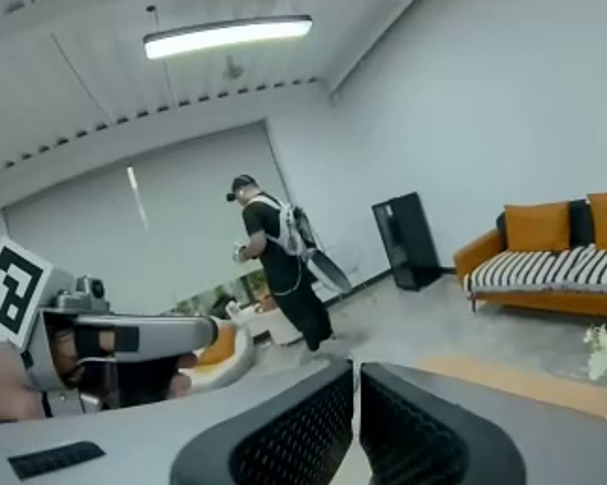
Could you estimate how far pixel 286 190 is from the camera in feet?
12.028

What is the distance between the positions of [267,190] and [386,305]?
202.5 cm

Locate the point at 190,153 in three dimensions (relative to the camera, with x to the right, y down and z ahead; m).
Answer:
(-1.406, -1.070, 3.353)

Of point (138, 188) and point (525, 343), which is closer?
point (525, 343)

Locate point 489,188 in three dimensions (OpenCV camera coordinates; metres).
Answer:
(1.579, -0.451, 2.065)

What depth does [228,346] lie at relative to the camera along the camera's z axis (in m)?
2.701

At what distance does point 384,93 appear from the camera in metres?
2.810

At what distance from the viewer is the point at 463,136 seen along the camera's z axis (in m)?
2.120

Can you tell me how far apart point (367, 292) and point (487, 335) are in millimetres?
2014

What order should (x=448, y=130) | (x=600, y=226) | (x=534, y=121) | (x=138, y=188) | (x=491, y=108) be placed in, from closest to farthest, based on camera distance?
(x=600, y=226) < (x=534, y=121) < (x=491, y=108) < (x=448, y=130) < (x=138, y=188)

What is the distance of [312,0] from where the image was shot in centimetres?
195.0

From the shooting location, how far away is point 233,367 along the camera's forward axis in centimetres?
249.6

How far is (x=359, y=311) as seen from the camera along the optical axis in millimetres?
3167

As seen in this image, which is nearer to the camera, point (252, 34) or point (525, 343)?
point (525, 343)

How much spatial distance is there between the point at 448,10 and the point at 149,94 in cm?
299.0

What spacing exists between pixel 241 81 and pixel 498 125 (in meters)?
2.789

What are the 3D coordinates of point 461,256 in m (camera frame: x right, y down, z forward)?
(1.154, 0.118, 1.881)

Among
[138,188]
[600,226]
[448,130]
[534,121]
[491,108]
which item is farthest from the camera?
[138,188]

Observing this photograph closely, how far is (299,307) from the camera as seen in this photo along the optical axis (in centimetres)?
219.7

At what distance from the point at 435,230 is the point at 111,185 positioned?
3.762 metres

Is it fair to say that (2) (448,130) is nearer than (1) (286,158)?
Yes

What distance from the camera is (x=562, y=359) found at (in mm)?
1077

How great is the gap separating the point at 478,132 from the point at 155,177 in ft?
11.406
